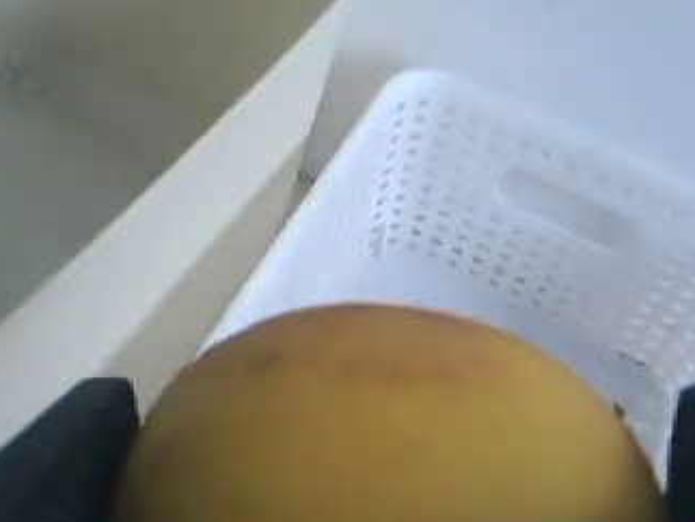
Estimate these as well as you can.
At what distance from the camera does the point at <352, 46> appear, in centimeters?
Depth: 37.7 centimeters.
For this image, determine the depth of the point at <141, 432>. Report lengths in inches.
Roughly 4.3 inches.
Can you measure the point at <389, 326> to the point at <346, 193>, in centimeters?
Best guess: 23.4 centimeters.
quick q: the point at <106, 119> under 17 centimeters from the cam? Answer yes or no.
No.
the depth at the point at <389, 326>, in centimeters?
Looks like 10.7 centimeters.
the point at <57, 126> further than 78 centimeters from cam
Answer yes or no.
No.
